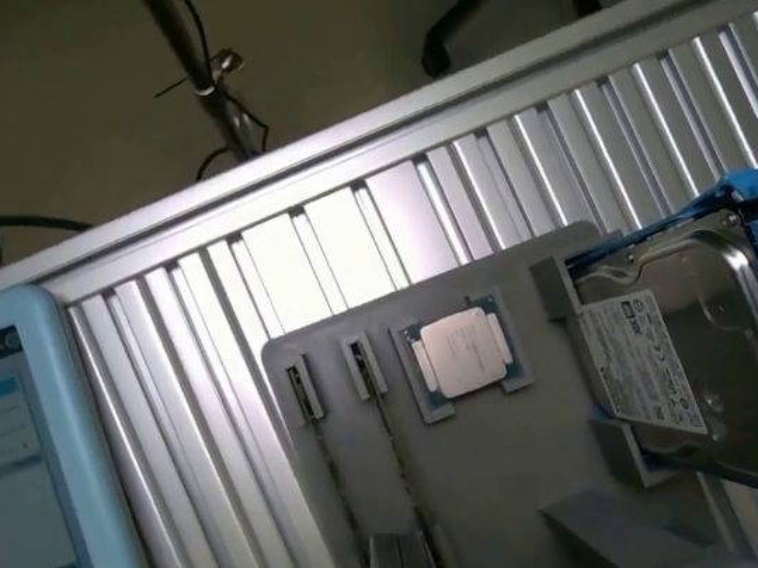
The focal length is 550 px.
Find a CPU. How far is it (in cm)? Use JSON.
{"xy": [463, 351], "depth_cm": 30.0}
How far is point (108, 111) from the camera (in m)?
1.222
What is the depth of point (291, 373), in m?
0.288
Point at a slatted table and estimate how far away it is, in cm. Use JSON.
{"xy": [327, 239], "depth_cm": 32.5}
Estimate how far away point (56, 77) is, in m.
1.232
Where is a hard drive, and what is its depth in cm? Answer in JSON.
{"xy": [678, 351], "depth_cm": 21.4}
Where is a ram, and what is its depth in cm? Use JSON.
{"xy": [400, 474], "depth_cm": 31.0}
